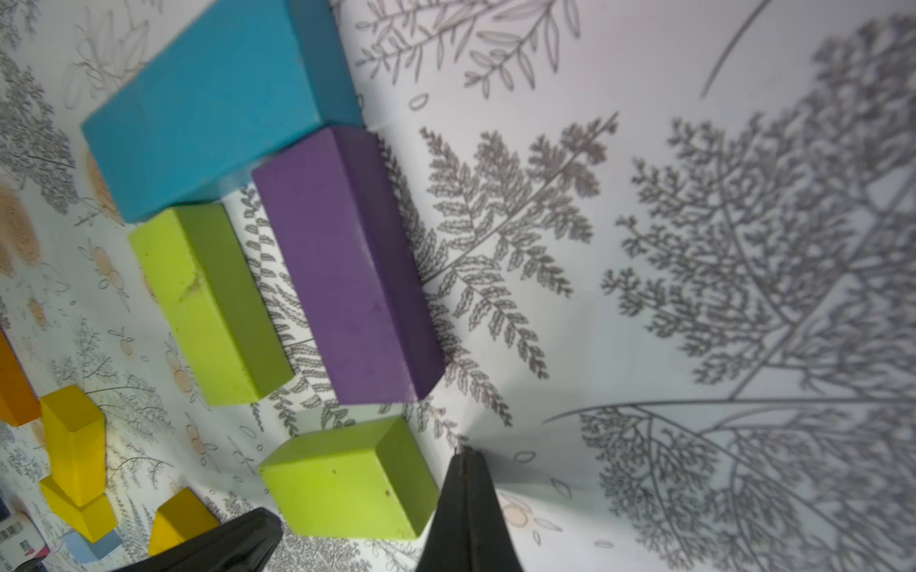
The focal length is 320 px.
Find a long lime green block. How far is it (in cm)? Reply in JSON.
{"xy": [186, 245], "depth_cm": 9.4}
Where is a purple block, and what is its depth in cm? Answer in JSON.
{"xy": [322, 183], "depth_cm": 6.9}
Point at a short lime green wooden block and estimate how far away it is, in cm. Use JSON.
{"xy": [351, 485], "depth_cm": 9.8}
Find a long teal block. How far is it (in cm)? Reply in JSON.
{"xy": [249, 82], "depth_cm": 6.9}
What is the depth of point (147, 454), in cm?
18.8
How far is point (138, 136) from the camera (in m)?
0.088
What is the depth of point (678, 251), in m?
0.062
